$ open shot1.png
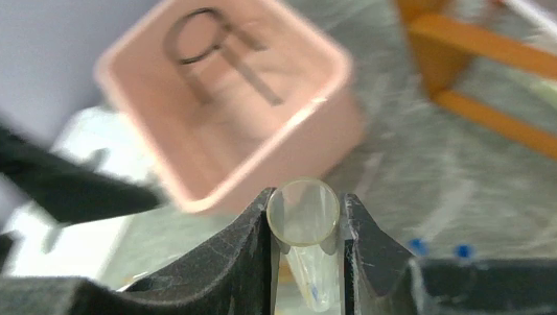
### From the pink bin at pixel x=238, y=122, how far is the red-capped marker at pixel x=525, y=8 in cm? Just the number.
39.7

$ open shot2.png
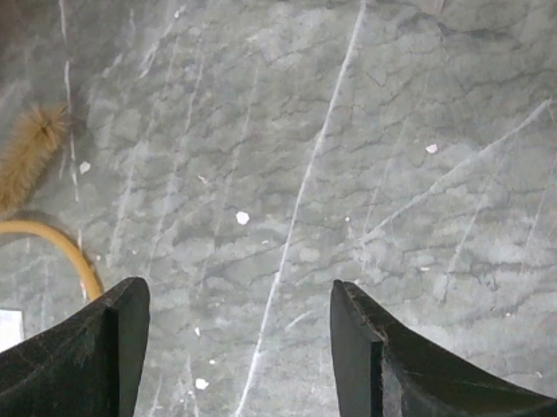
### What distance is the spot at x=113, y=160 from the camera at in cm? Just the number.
32.8

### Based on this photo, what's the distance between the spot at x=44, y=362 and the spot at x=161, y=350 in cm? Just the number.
24.0

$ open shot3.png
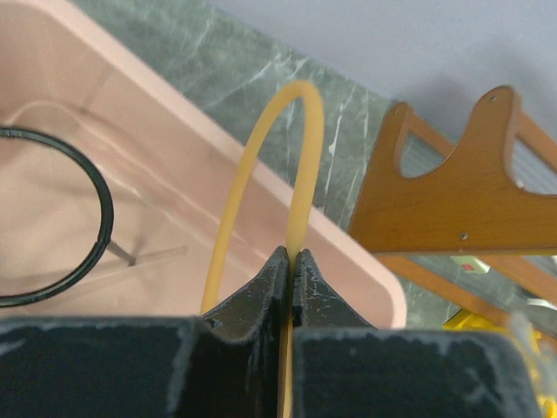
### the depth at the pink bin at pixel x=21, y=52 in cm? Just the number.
19.6

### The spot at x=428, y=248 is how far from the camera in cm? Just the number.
29.3

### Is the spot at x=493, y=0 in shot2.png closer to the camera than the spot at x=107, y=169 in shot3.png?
Yep.

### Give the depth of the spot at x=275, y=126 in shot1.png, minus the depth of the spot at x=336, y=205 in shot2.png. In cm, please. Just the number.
34.2

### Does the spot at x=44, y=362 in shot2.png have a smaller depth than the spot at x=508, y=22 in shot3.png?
Yep.

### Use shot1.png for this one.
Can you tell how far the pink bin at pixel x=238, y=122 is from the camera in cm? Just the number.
63.8

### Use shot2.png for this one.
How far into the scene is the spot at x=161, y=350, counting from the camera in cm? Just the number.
32.1

